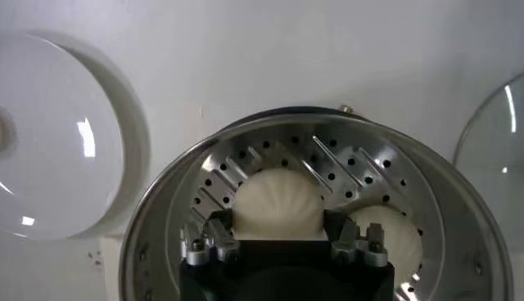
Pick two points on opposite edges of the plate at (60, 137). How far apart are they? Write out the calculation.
True size ≈ 29.9 cm
Edges: (62, 49), (62, 237)
Apparent size = 237 − 49 = 188 px
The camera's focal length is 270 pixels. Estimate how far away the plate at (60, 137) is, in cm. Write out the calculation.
Depth = focal length × true size ÷ apparent size = 270 × 29.9 ÷ 188 = 42.9 cm
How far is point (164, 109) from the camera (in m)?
0.406
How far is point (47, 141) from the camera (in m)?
0.429
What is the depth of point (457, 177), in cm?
17.6
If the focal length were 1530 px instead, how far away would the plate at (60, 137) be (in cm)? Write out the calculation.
Depth = focal length × true size ÷ apparent size = 1530 × 29.9 ÷ 188 = 243.3 cm
